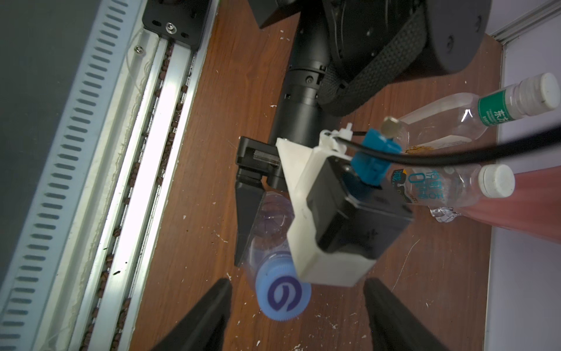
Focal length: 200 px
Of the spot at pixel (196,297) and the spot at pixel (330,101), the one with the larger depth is the spot at pixel (196,297).
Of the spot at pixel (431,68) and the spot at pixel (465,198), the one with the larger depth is the spot at pixel (465,198).
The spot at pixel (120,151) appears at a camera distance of 25.4 centimeters.
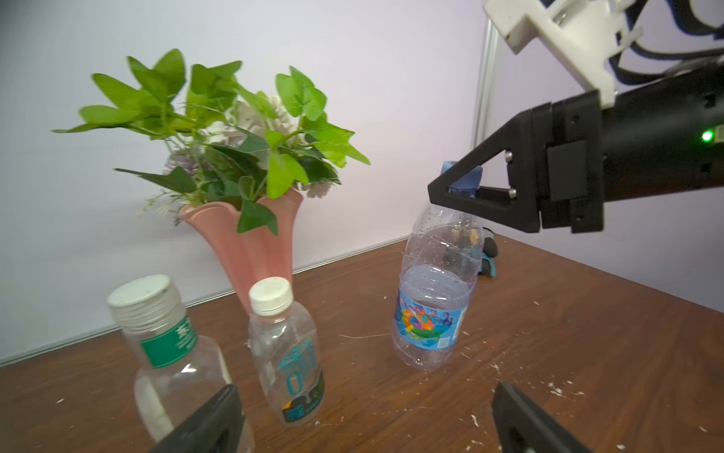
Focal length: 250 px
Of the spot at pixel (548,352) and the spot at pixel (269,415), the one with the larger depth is the spot at pixel (548,352).
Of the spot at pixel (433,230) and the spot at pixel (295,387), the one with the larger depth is the spot at pixel (295,387).
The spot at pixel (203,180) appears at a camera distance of 27.6 centimeters.
